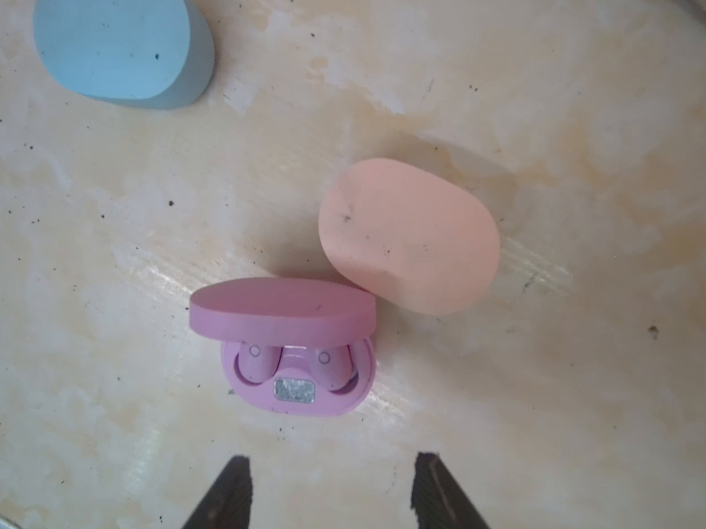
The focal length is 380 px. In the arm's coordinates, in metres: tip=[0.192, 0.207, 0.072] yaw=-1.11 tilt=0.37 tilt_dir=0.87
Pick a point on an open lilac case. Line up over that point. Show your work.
Open lilac case: at (312, 408)
Spot straight below the gripper: (350, 395)
Offset right in the picture ~ -0.014 m
Offset up in the picture ~ -0.006 m
Picture right, in the arm's axes = (cos(yaw), sin(yaw)) = (cos(-1.11), sin(-1.11)) = (0.445, -0.896)
Picture up, in the arm's axes = (-sin(yaw), cos(yaw)) = (0.896, 0.445)
Move = offset right * picture right + offset up * picture up = -0.014 * (0.445, -0.896) + (-0.006) * (0.896, 0.445) = (-0.012, 0.010) m
Goal = tip + move = (0.192, 0.207) + (-0.012, 0.010) = (0.180, 0.217) m
Distance to move = sqrt((-0.012)**2 + 0.010**2) = 0.016 m
Lined up already (within 0.02 m)? 0.016 < 0.02, so yes
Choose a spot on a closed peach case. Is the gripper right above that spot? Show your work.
Closed peach case: at (408, 237)
Spot straight below the gripper: (350, 395)
Offset right in the picture ~ 0.019 m
Offset up in the picture ~ 0.054 m
Picture right, in the arm's axes = (cos(yaw), sin(yaw)) = (cos(-1.11), sin(-1.11)) = (0.445, -0.896)
Picture up, in the arm's axes = (-sin(yaw), cos(yaw)) = (0.896, 0.445)
Move = offset right * picture right + offset up * picture up = 0.019 * (0.445, -0.896) + 0.054 * (0.896, 0.445) = (0.057, 0.007) m
Goal = tip + move = (0.192, 0.207) + (0.057, 0.007) = (0.249, 0.214) m
Distance to move = sqrt(0.057**2 + 0.007**2) = 0.057 m
Lined up (within 0.02 m)? 0.057 >= 0.02, so no
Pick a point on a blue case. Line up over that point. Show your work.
Blue case: at (122, 34)
Spot straight below the gripper: (350, 395)
Offset right in the picture ~ -0.078 m
Offset up in the picture ~ 0.117 m
Picture right, in the arm's axes = (cos(yaw), sin(yaw)) = (cos(-1.11), sin(-1.11)) = (0.445, -0.896)
Picture up, in the arm's axes = (-sin(yaw), cos(yaw)) = (0.896, 0.445)
Move = offset right * picture right + offset up * picture up = -0.078 * (0.445, -0.896) + 0.117 * (0.896, 0.445) = (0.070, 0.122) m
Goal = tip + move = (0.192, 0.207) + (0.070, 0.122) = (0.262, 0.329) m
Distance to move = sqrt(0.070**2 + 0.122**2) = 0.141 m
Lined up already (within 0.02 m)? 0.141 >= 0.02, so no
